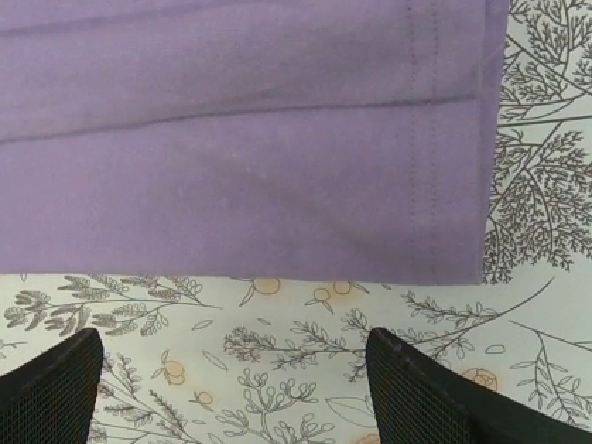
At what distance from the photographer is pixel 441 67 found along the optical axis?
0.607ft

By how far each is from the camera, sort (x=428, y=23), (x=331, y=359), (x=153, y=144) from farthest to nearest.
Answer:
1. (x=331, y=359)
2. (x=153, y=144)
3. (x=428, y=23)

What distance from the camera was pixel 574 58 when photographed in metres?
0.179

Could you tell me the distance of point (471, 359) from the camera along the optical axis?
0.724 ft

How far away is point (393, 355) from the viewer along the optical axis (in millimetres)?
124

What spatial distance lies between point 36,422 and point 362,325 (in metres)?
0.150

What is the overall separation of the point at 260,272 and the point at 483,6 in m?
0.117

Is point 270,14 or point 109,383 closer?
point 270,14

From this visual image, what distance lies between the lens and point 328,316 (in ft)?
0.737

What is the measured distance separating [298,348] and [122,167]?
0.104 meters

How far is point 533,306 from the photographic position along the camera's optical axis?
20.9cm

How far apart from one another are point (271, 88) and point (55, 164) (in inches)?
3.74

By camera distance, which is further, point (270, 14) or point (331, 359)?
point (331, 359)

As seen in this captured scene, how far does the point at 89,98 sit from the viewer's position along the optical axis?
0.679ft

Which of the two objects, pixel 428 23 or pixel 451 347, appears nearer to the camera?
pixel 428 23

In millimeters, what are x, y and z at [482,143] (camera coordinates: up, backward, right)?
(25, -190, 60)

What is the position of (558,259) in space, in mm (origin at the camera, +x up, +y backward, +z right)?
(-13, -201, 90)

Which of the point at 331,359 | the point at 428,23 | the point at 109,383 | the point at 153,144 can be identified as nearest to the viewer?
the point at 428,23

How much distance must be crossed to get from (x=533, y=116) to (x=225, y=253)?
11.8cm

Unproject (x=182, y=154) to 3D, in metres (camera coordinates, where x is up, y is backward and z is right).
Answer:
(0.025, -0.209, -0.043)

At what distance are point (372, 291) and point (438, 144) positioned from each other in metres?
0.061

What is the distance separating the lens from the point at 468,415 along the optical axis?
0.087 m

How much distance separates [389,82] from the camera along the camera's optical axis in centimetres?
18.9
